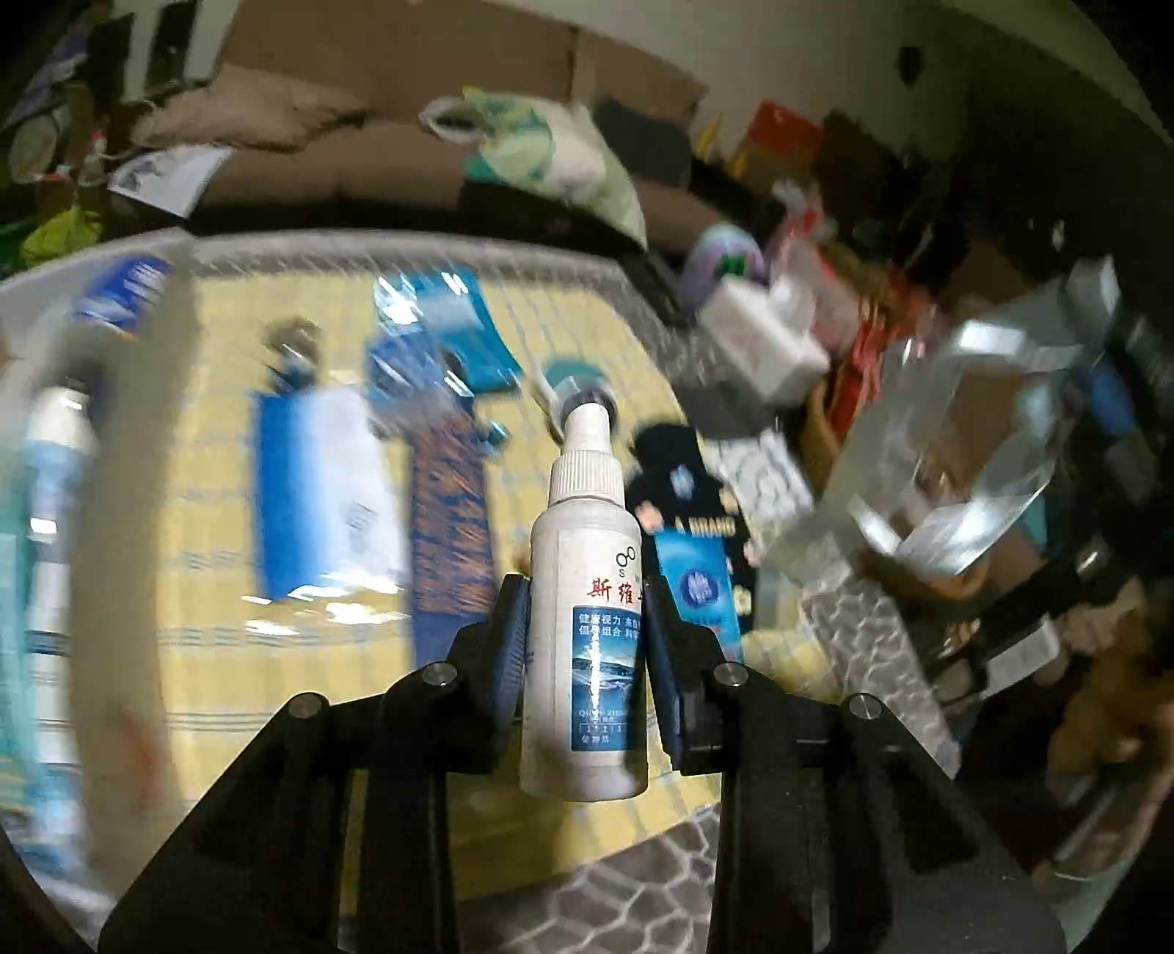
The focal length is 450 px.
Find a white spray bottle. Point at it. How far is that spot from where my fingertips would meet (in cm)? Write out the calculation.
Where the fingertips would meet: pixel (582, 591), depth: about 13.1 cm
White spray bottle: pixel (585, 723), depth: about 9.1 cm
Ahead = object depth - fingertip depth = 9.1 - 13.1 = -4.0 cm
Right of the fingertips: about 0.1 cm
Down from the fingertips: about 2.1 cm
Distance = sqrt(ahead^2 + right^2 + down^2) = sqrt((-4.0)^2 + 0.1^2 + 2.1^2) = 4.5 cm
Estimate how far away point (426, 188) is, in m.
0.79
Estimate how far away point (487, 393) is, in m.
0.37
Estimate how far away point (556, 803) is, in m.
0.19
